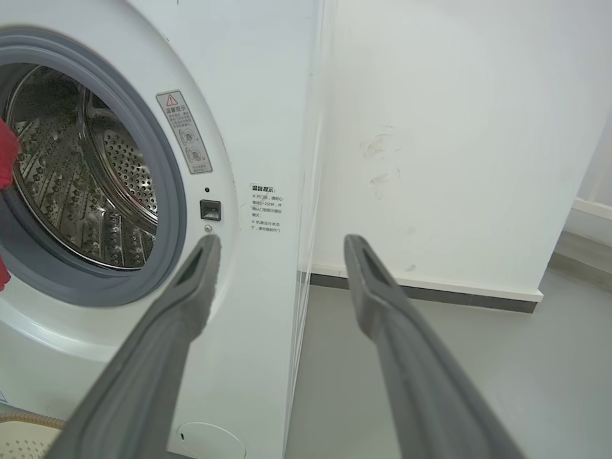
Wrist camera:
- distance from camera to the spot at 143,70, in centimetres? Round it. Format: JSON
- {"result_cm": 28}
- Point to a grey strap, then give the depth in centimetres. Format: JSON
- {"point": null, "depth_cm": null}
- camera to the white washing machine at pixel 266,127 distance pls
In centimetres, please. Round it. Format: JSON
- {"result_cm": 27}
